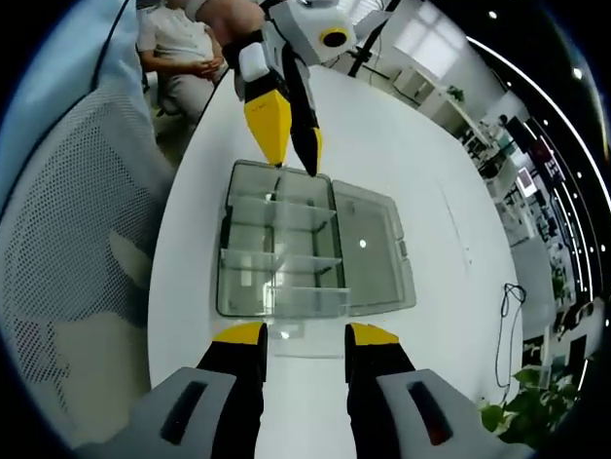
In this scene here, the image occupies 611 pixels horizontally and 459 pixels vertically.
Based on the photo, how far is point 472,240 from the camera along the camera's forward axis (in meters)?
0.421

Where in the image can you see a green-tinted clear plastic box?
(245, 279)

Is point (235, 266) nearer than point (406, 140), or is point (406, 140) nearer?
point (235, 266)

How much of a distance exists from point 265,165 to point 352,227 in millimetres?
127

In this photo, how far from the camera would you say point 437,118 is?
269.7 cm

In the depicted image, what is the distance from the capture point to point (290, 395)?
0.534 ft

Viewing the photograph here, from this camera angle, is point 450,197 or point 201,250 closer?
point 201,250

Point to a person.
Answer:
(180, 34)

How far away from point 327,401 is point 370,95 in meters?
0.805

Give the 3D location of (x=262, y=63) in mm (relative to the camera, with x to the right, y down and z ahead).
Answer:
(-27, -103, 96)

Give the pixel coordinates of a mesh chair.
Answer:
(73, 239)

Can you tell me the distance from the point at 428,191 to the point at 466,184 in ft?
1.174

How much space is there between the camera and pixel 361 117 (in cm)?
45.7

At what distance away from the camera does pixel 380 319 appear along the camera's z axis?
9.33 inches

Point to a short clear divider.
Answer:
(310, 301)

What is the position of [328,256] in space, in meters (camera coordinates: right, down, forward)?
(0.025, 0.030, 0.222)

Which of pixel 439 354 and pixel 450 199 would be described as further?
pixel 450 199

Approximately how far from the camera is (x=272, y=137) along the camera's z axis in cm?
10.9

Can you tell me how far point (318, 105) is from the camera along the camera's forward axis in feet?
1.354

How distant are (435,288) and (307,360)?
24.8 cm

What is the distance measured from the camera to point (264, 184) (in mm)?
247
